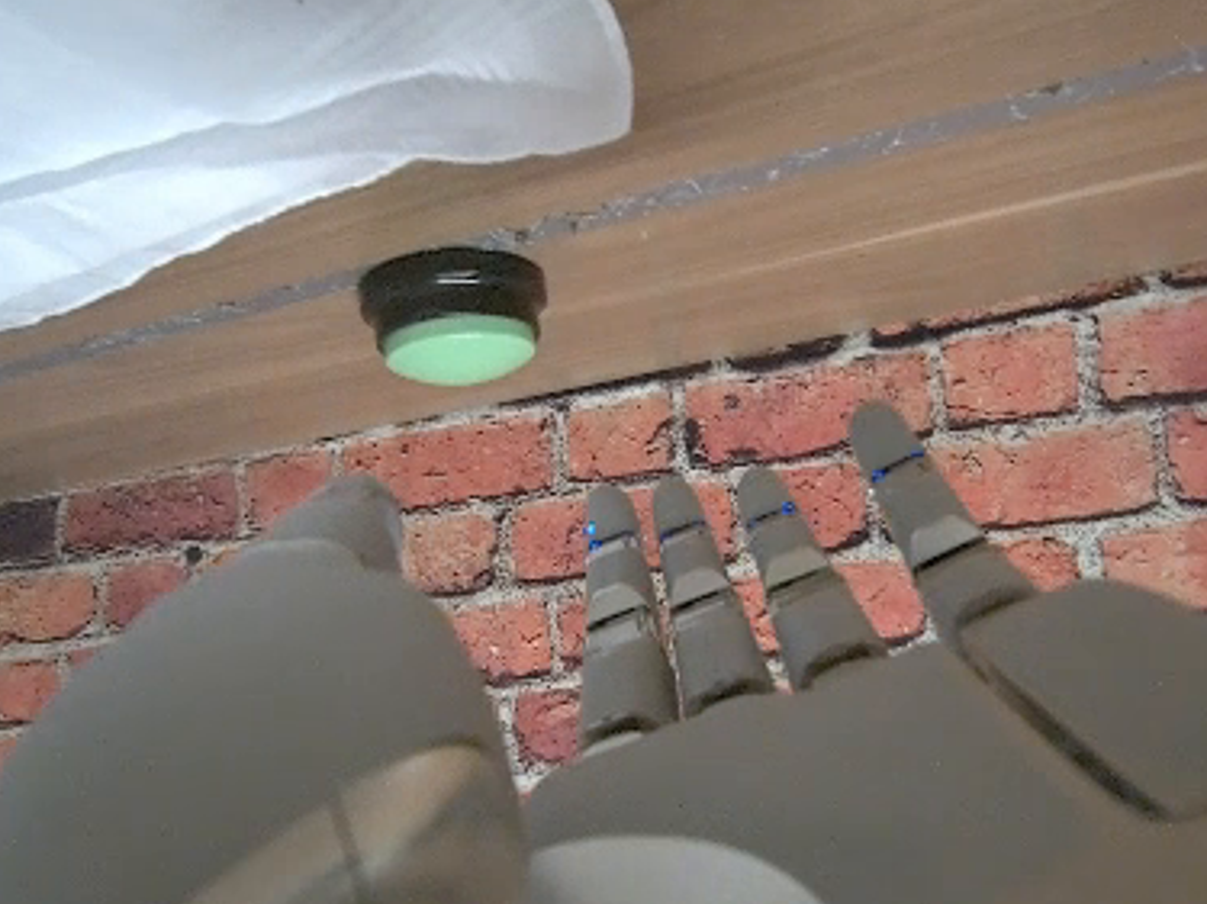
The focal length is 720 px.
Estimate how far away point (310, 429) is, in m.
0.585
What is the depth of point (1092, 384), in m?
0.500
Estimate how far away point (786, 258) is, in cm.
36.5
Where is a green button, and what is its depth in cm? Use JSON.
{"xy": [465, 345], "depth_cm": 32.2}
